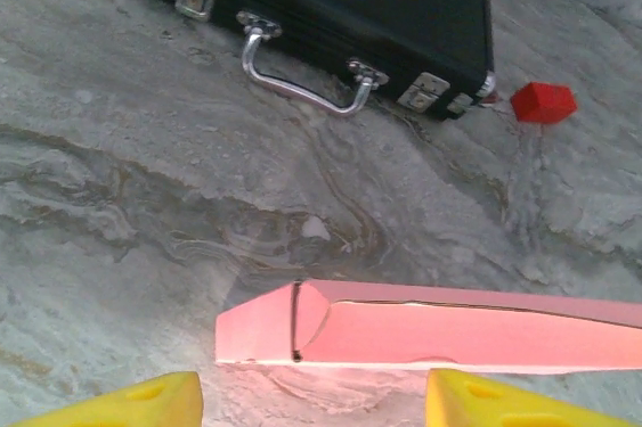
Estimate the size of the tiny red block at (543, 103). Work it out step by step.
True size ≈ 6.8 cm
Edges: (511, 103), (576, 103)
Apparent size = 576 - 511 = 65 px
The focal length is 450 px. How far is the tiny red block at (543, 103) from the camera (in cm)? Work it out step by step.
Distance from the camera = focal length · true size / apparent size = 450 · 6.8 / 65 = 47.1 cm
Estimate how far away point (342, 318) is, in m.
0.14
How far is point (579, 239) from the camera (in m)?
0.44
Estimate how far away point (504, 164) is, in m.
0.43
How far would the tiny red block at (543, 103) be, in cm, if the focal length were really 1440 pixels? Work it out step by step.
Distance from the camera = focal length · true size / apparent size = 1440 · 6.8 / 65 = 150.6 cm
